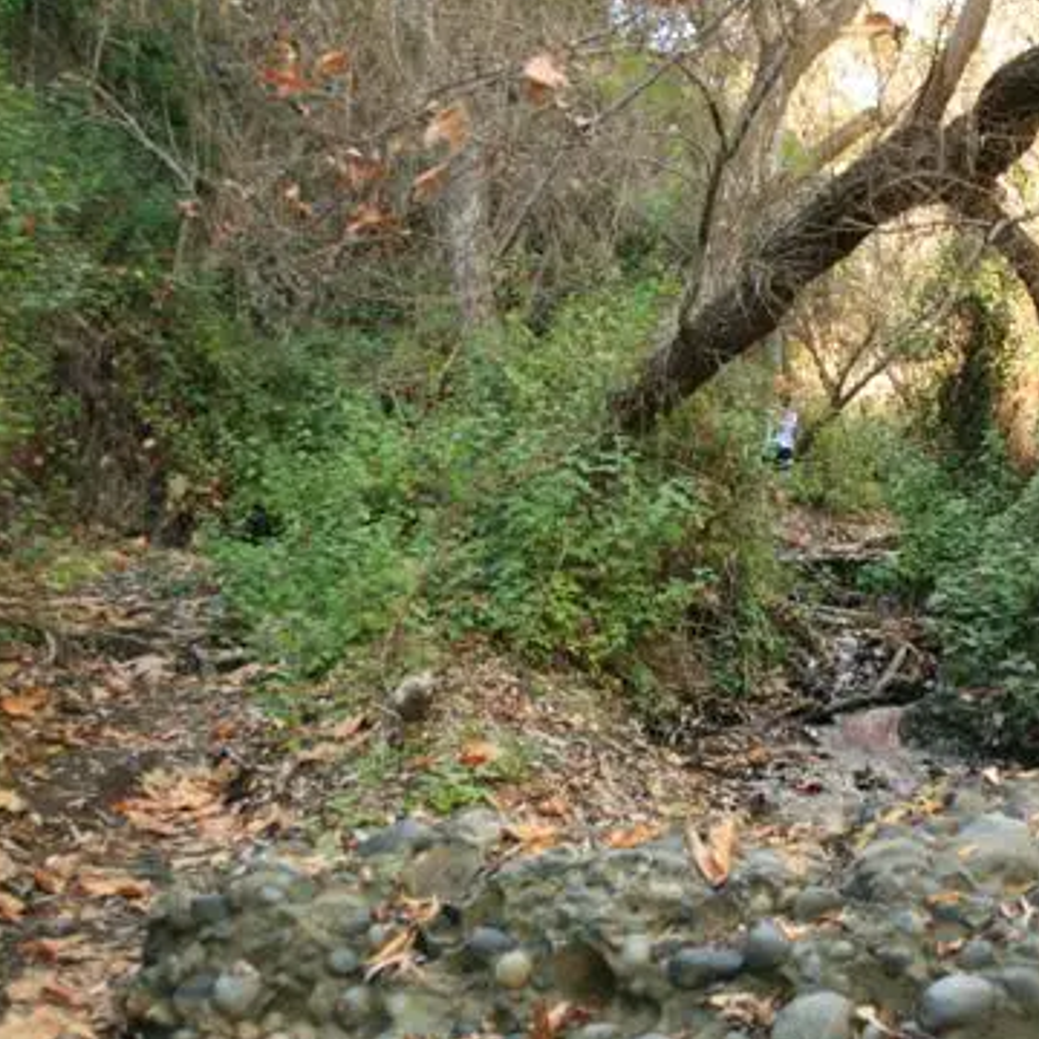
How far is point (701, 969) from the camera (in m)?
3.492
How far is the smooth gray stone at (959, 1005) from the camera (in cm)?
333.8
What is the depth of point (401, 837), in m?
4.320
